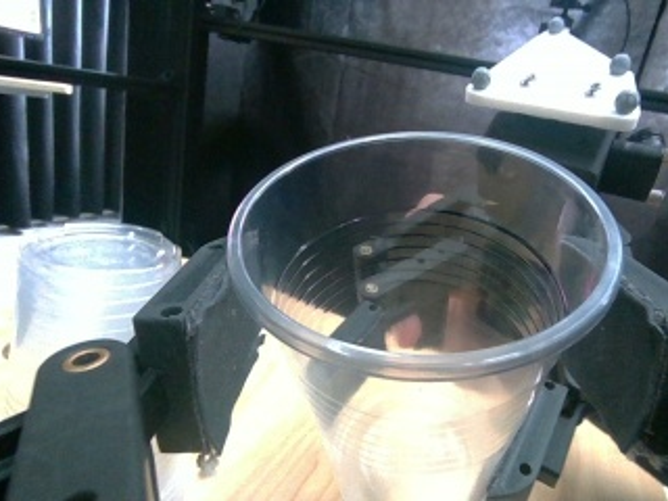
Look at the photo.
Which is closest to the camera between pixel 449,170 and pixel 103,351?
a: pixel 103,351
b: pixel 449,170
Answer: a
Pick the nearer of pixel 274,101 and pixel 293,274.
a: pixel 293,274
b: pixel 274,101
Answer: a
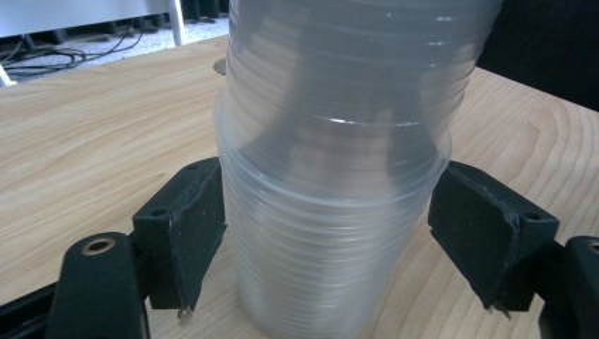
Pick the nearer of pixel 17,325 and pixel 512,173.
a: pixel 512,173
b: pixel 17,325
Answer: b
